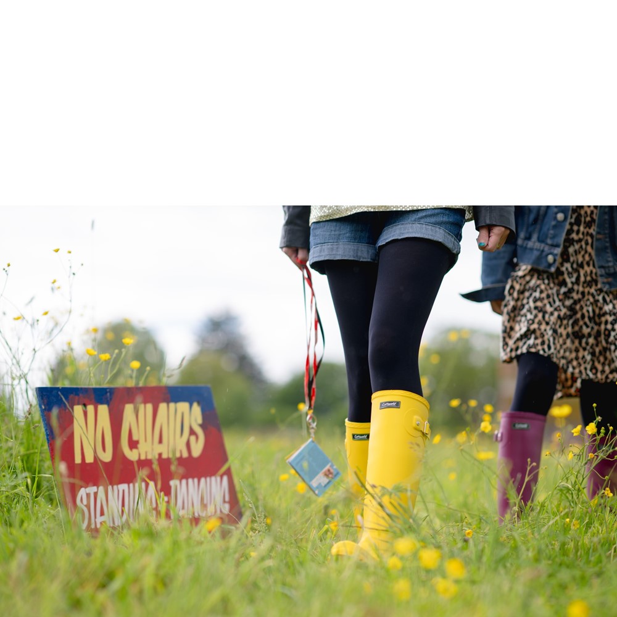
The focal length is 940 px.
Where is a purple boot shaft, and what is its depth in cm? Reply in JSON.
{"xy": [518, 458], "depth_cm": 247.1}
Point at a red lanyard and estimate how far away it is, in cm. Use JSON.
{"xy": [311, 348], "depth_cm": 256.1}
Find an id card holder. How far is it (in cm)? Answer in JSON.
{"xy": [314, 467], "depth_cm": 234.2}
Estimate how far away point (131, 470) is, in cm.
241.9
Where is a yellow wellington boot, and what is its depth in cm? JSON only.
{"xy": [390, 469], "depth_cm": 202.1}
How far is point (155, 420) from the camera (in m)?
2.543
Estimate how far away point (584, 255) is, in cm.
257.6
